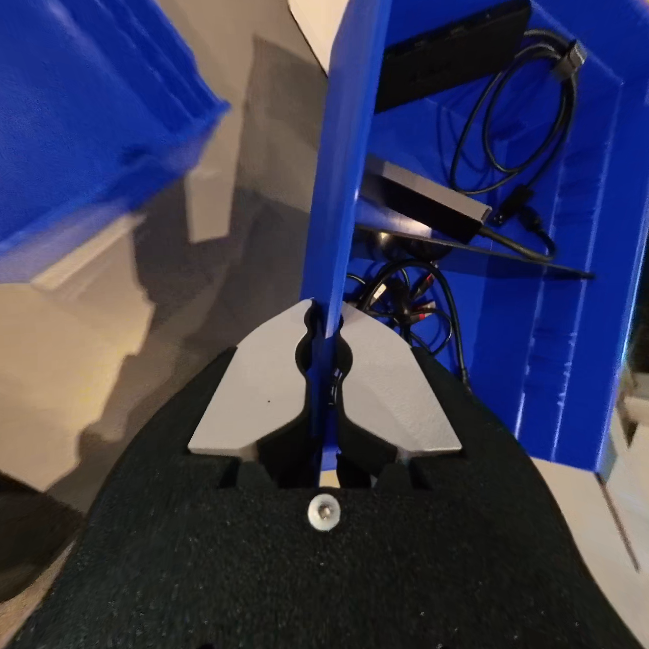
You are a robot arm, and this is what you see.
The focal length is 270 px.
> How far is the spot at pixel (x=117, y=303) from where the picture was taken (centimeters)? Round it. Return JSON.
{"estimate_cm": 26}
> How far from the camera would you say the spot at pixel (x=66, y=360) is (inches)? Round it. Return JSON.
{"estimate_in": 10}
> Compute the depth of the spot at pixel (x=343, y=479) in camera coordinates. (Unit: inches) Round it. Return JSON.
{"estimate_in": 5}
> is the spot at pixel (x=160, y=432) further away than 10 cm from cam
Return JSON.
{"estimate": false}
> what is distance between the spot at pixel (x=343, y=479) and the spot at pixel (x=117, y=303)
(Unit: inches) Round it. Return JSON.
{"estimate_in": 10}
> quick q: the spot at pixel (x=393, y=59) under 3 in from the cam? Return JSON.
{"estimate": false}
